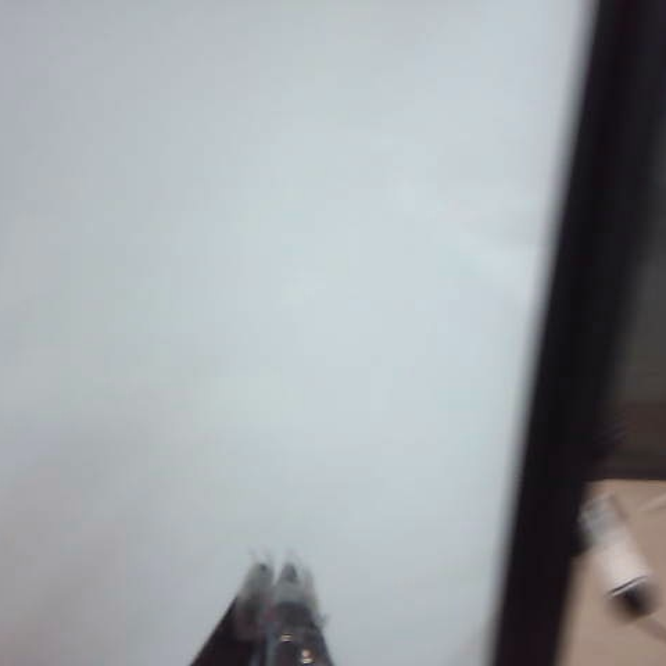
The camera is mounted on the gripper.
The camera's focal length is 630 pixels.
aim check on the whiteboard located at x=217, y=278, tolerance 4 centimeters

no

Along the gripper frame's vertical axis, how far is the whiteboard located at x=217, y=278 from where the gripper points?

61 millimeters down

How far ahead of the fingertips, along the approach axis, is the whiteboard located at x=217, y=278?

220 millimeters

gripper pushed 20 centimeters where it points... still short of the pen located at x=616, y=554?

no

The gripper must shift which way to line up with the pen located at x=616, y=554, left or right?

right

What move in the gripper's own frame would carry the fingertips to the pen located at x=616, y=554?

142 millimeters right; 170 millimeters down; 145 millimeters forward

